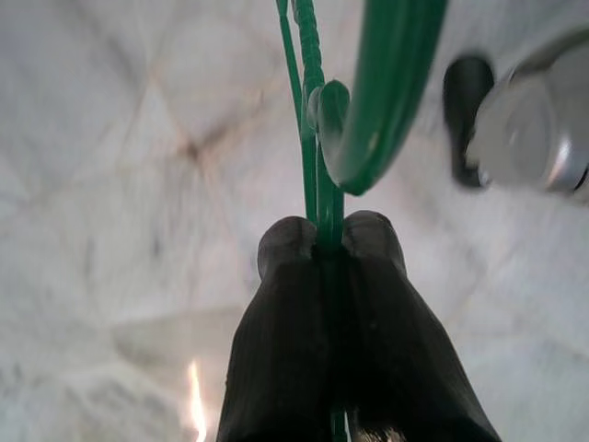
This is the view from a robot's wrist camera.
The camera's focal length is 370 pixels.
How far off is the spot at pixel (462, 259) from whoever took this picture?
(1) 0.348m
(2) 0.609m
2
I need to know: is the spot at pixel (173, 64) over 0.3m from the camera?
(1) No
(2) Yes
2
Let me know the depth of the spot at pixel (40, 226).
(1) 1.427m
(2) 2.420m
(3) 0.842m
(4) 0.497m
3
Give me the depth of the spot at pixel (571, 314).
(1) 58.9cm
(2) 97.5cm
1
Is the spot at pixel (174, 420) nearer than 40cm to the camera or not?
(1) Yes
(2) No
2
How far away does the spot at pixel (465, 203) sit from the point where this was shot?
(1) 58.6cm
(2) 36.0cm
1
